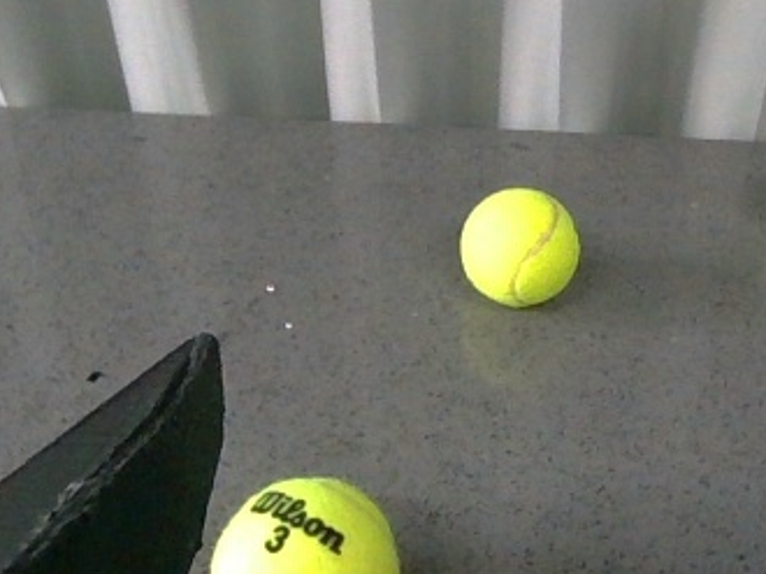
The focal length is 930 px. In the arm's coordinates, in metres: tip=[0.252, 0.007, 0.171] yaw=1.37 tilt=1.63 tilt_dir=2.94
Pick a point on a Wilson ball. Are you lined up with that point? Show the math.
Wilson ball: at (305, 572)
Spot straight below the gripper: below the picture
Offset right in the picture ≈ -0.073 m
Offset up in the picture ≈ 0.140 m
Picture right, in the arm's axes = (cos(yaw), sin(yaw)) = (cos(1.37), sin(1.37)) = (0.199, 0.980)
Picture up, in the arm's axes = (-sin(yaw), cos(yaw)) = (-0.980, 0.199)
Move = offset right × picture right + offset up × picture up = -0.073 × (0.199, 0.980) + 0.140 × (-0.980, 0.199) = (-0.152, -0.044) m
Goal = tip + move = (0.252, 0.007) + (-0.152, -0.044) = (0.100, -0.037) m
Distance to move = √((-0.152)² + (-0.044)²) = 0.158 m
Lined up (within 0.02 m)? 0.158 ≥ 0.02, so no
